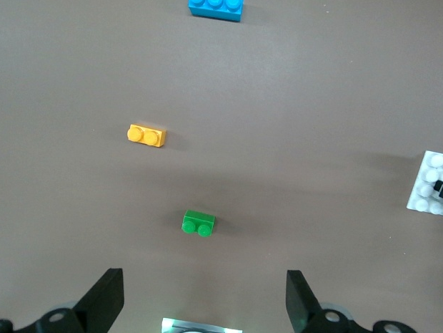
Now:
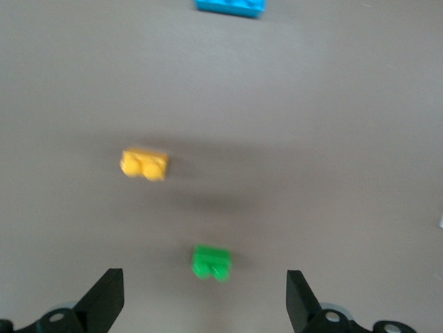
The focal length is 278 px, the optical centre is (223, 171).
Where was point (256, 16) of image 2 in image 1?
[237, 20]
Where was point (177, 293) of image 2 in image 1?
[169, 252]
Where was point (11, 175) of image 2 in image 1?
[44, 142]
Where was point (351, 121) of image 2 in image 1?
[318, 106]
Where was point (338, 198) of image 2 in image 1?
[309, 173]
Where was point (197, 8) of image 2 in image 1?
[191, 14]
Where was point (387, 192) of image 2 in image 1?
[353, 169]
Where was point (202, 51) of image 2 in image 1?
[194, 47]
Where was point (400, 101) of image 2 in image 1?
[360, 89]
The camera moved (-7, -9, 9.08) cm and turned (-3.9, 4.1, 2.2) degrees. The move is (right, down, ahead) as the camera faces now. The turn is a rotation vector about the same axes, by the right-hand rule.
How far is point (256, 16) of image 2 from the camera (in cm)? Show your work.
Match in image 1: (237, 20)
Lens distortion: small
With the camera's turn undone = (237, 20) rotated by (3.9, -4.1, -2.2) degrees = (211, -5)
Disparity in x = 211 - 256 = -45 px
Pixels from centre = 211 - 223 = -12 px
Depth = (focal length × move right - pixels from centre × move ahead) / disparity = (278 × (-7) - (-12) × 9.08) / (-45) = (-1946 - (-108.96)) / (-45) = -1837.04 / (-45) = 40.8 cm
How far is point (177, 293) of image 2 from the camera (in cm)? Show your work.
Match in image 1: (169, 252)
Lens distortion: small
With the camera's turn undone = (169, 252) rotated by (3.9, -4.1, -2.2) degrees = (152, 235)
Disparity in y = 235 - 293 = -58 px
Pixels from centre = 235 - 171 = 64 px
Depth = (focal length × move down - pixels from centre × move ahead) / disparity = (278 × (-9) - 64 × 9.08) / (-58) = (-2502 - 581.12) / (-58) = -3083.12 / (-58) = 53.2 cm
